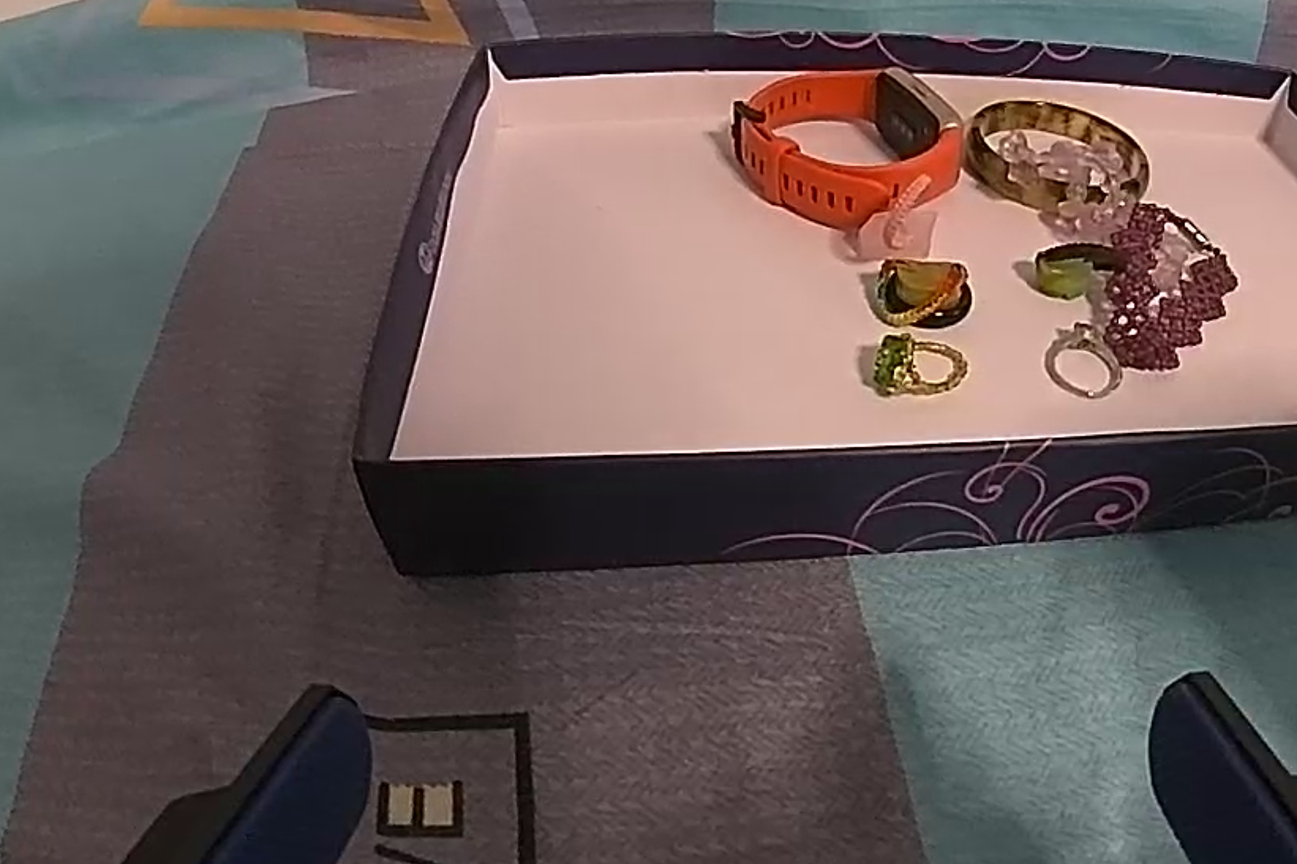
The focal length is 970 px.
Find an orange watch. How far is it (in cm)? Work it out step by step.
Pixel: (910, 119)
Edges: (734, 154), (963, 144)
Apparent size = √((963 - 734)² + (154 - 144)²) = 229 px
Physical size ≈ 6.6 cm
Depth = focal length · physical size / apparent size = 970 · 6.6 / 229 = 28.0 cm
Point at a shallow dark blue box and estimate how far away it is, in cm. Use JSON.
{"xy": [612, 354], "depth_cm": 22.7}
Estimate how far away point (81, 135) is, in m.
0.326
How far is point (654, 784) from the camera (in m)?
0.153
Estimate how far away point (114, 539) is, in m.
0.178
